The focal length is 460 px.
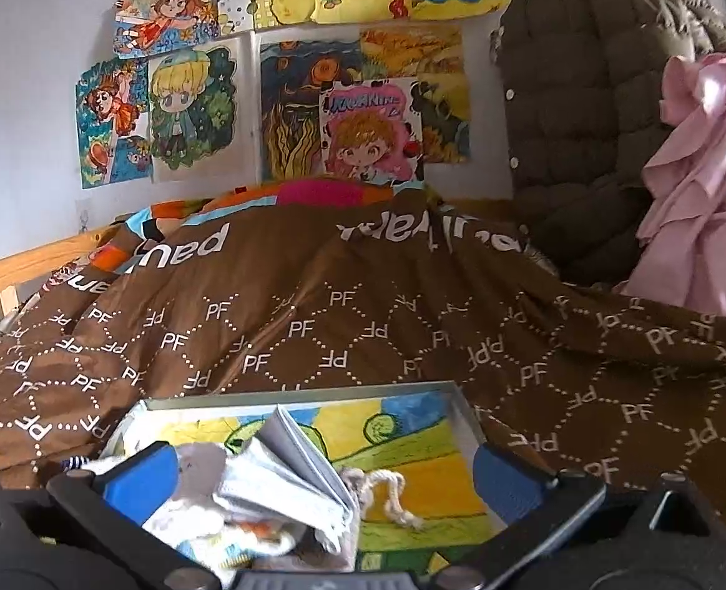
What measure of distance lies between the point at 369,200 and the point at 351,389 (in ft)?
1.324

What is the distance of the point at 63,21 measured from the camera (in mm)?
1035

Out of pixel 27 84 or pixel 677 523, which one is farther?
pixel 27 84

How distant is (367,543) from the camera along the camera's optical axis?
12.51 inches

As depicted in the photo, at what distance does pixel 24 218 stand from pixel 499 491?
1.615m

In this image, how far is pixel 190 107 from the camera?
1.119 m

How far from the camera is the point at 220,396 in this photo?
0.482 m

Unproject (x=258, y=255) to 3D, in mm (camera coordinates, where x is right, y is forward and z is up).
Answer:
(-162, 708, 63)

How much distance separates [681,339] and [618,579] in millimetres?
421

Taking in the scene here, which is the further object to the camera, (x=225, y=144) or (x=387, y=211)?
(x=225, y=144)

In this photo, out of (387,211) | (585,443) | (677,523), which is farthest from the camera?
(387,211)

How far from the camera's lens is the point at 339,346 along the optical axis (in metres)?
0.579

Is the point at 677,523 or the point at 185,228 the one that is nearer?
the point at 677,523

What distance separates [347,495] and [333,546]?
0.036 m

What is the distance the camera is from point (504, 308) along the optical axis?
1.896 ft

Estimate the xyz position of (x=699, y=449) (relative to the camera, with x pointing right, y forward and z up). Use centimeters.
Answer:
(28.2, 29.1, -11.9)

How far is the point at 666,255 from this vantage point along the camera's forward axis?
44.4cm

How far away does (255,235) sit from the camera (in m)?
0.738

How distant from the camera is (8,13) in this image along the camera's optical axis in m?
1.011

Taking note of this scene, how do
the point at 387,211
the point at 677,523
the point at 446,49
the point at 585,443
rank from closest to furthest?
the point at 677,523 → the point at 585,443 → the point at 387,211 → the point at 446,49

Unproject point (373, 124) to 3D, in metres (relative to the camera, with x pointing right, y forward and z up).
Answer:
(0.031, 1.114, 0.432)

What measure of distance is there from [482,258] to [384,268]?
142 millimetres

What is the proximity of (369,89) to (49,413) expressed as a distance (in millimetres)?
1012
